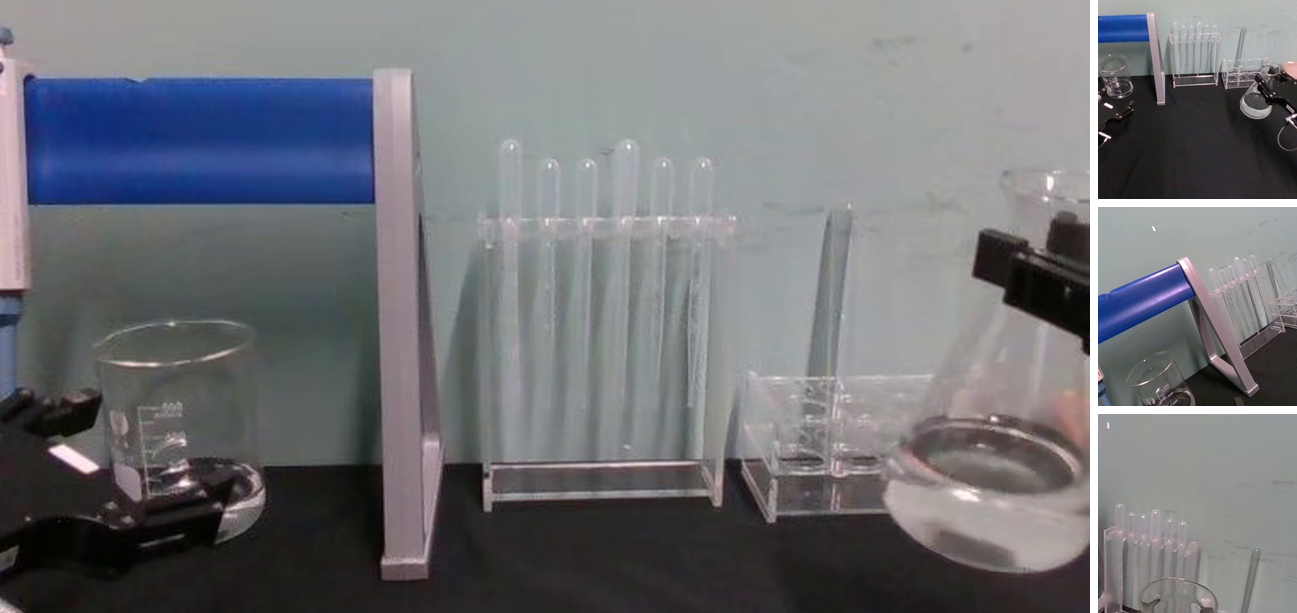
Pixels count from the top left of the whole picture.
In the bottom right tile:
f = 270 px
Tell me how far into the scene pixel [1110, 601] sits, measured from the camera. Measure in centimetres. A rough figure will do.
about 48 centimetres

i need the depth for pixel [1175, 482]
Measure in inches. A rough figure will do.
about 18 inches

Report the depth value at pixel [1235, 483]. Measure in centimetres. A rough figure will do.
about 42 centimetres

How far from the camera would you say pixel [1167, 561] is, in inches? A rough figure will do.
about 19 inches

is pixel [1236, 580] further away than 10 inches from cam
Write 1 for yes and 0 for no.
1

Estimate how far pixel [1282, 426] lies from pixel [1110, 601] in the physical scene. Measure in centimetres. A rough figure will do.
about 40 centimetres

